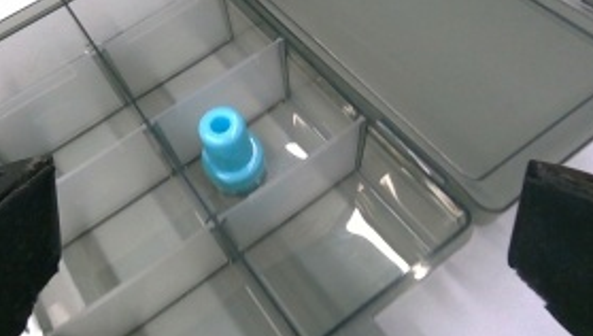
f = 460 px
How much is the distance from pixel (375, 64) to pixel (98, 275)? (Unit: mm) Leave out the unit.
155
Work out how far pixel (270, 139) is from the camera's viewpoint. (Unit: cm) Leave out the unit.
21.0
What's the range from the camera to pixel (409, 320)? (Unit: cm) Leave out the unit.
17.7
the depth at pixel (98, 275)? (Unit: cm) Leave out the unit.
18.6
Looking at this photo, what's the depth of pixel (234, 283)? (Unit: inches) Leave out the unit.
7.2
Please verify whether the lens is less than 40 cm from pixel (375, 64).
yes
